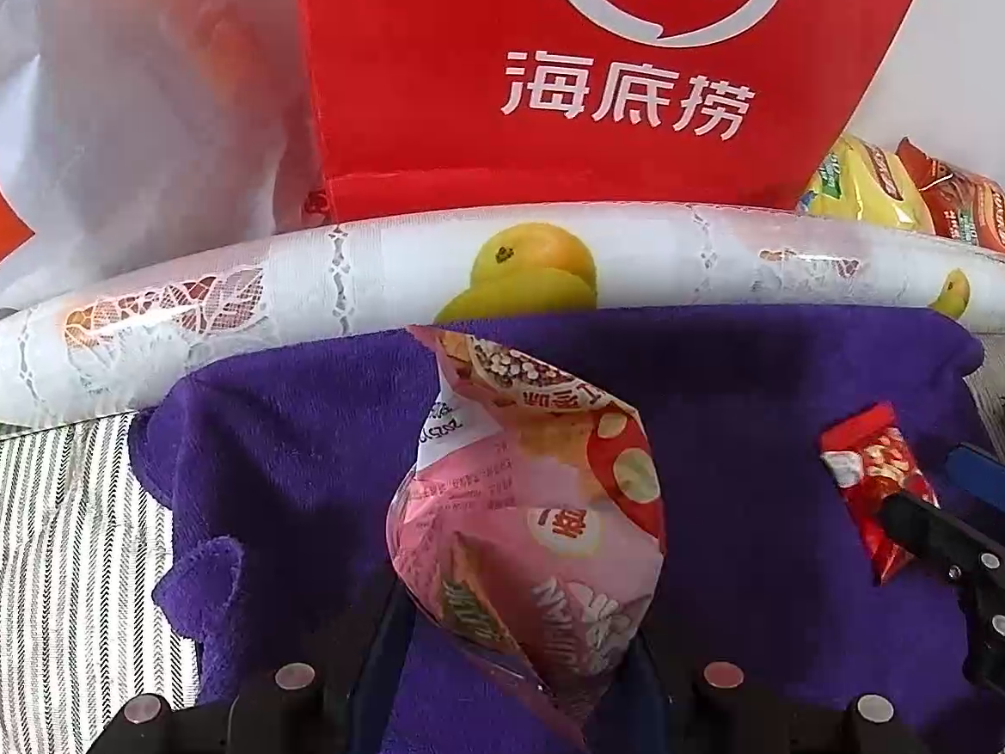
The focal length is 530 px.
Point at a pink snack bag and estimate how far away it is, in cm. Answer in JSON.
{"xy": [528, 517], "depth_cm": 8.3}
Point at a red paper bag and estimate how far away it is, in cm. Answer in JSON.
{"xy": [557, 20], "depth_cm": 12.8}
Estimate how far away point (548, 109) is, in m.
0.161
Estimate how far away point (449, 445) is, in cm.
9.0
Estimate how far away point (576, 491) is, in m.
0.086
